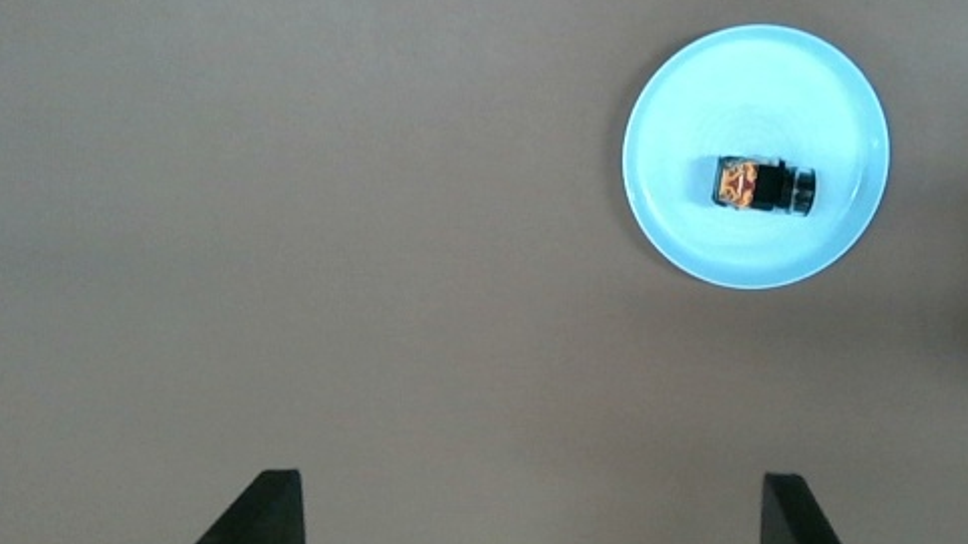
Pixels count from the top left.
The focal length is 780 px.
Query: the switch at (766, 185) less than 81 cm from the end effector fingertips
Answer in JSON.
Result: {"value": true}
